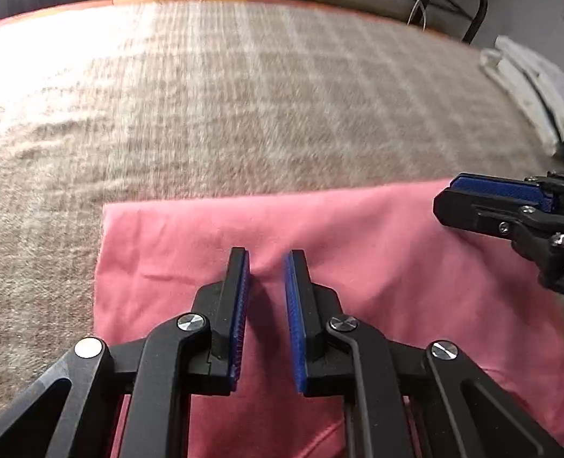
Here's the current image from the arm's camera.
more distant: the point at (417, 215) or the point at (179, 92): the point at (179, 92)
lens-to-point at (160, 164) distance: 17.0cm
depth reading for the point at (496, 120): 28.7cm
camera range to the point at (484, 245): 17.3cm
